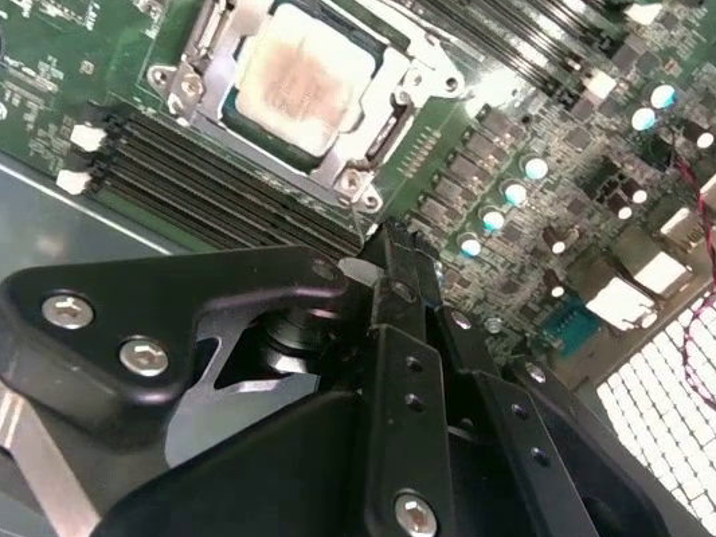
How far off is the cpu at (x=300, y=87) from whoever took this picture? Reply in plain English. Looks like 195 mm.
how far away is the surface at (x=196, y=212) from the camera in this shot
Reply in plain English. Looks like 228 mm.
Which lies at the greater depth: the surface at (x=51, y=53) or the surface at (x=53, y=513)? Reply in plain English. I'd go with the surface at (x=51, y=53).
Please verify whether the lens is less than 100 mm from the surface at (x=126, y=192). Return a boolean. false
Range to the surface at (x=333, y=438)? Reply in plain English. I'd estimate 76 mm.
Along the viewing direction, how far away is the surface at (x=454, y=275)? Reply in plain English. Estimated at 237 mm.
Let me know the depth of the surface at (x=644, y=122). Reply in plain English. The depth is 194 mm.
